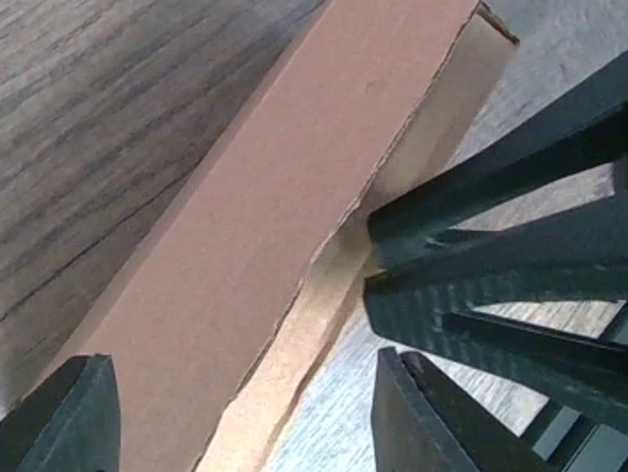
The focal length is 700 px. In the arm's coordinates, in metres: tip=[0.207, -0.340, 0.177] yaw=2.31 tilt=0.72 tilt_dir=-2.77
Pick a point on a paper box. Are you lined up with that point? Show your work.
Paper box: pixel (371, 98)
Where the gripper would land if lowered straight down: (178, 366)
Gap right in the image: about 0.045 m
Gap up in the image: about 0.058 m
Image right, in the arm's axes = (cos(yaw), sin(yaw)) = (cos(2.31), sin(2.31)) = (-0.674, 0.739)
Image up, in the arm's axes = (-sin(yaw), cos(yaw)) = (-0.739, -0.674)
Move = gap right * image right + gap up * image up = 0.045 * (-0.674, 0.739) + 0.058 * (-0.739, -0.674) = (-0.073, -0.006) m
Target = tip + move = (0.207, -0.340) + (-0.073, -0.006) = (0.134, -0.346) m
Distance to move = sqrt((-0.073)^2 + (-0.006)^2) = 0.073 m
Lined up (within 0.02 m)? 0.073 >= 0.02, so no
